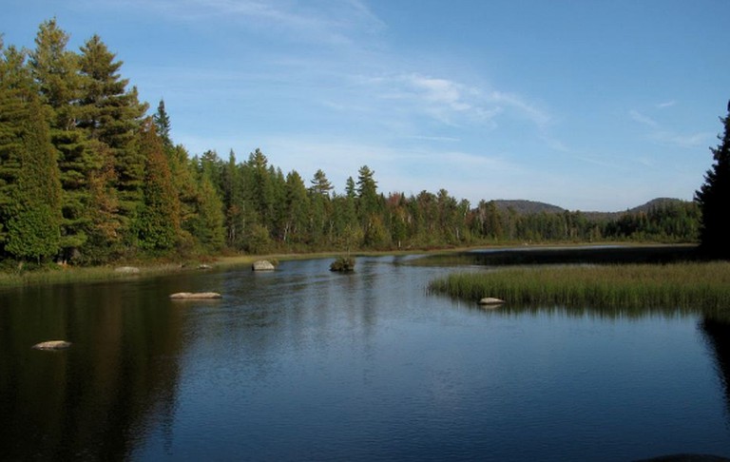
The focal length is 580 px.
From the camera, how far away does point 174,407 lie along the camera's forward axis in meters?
13.9

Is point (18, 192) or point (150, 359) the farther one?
point (18, 192)

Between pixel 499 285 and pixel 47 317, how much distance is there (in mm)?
23353

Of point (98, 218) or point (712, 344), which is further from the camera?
point (98, 218)

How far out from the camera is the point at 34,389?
611 inches

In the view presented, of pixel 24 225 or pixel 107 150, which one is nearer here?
pixel 24 225

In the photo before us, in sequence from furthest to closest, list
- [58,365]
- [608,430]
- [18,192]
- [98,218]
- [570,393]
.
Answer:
[98,218] > [18,192] > [58,365] > [570,393] > [608,430]

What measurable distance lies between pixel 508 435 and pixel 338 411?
3878mm

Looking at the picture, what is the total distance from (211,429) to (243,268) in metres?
54.0

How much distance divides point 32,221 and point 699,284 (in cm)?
4532

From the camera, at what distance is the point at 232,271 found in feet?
198

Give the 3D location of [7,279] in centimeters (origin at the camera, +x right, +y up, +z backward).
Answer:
(-2595, -355, -4238)

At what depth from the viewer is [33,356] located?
1933cm

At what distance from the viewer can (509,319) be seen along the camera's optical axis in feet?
85.5

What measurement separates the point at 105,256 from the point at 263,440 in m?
48.4

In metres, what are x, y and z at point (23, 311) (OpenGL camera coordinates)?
(-16.87, -3.97, -28.86)

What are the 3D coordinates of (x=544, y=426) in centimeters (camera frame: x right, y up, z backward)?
(380, -415, -1241)

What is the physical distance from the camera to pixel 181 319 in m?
26.5

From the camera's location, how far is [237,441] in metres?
11.6

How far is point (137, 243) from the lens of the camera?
60656 mm

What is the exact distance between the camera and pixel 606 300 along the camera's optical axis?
2914 cm

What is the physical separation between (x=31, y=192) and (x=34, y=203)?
90 centimetres

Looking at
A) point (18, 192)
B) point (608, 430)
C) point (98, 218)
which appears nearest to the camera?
point (608, 430)
